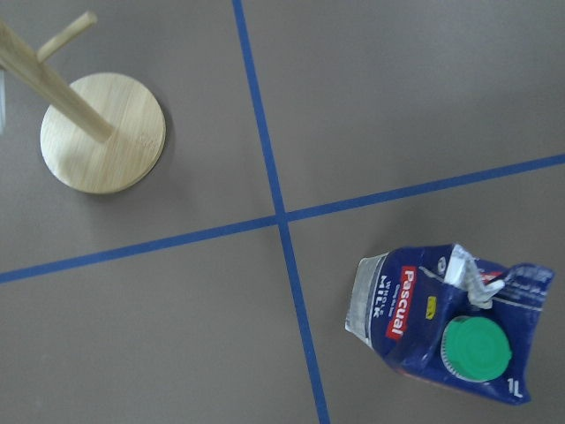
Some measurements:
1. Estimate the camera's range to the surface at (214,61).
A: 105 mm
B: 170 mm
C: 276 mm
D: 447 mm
D
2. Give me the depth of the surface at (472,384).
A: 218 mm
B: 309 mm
A
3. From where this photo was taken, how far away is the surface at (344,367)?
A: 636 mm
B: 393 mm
B
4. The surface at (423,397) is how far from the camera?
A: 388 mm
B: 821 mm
A
